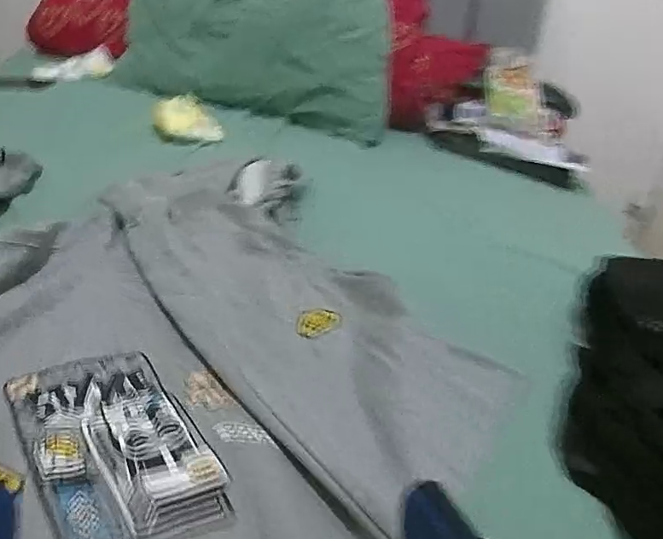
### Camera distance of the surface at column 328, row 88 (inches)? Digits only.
33.8

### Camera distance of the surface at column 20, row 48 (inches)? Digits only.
58.8

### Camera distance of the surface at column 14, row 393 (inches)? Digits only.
11.2

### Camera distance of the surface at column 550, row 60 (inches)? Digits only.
56.7

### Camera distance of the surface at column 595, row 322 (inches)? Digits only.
18.8

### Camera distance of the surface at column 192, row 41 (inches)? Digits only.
36.8

